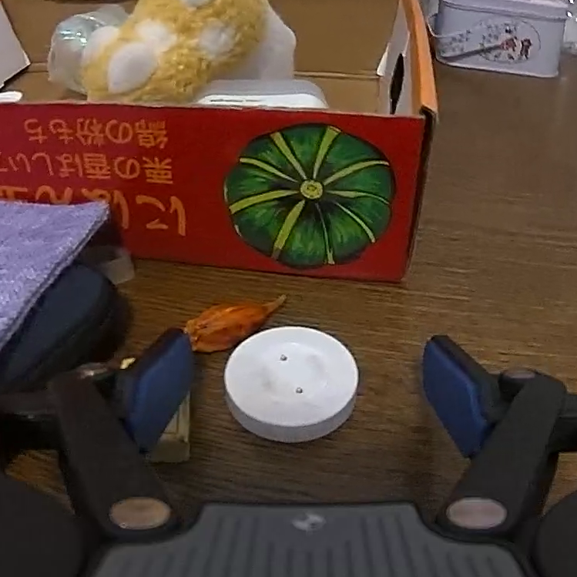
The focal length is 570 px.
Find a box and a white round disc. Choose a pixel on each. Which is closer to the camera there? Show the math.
Box: pixel (200, 184), depth ~ 19.8 cm
White round disc: pixel (290, 382), depth ~ 16.4 cm
Comparison: 16.4 < 19.8
Answer: white round disc
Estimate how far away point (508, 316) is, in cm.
20.2
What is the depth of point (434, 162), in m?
0.300
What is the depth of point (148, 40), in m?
0.238
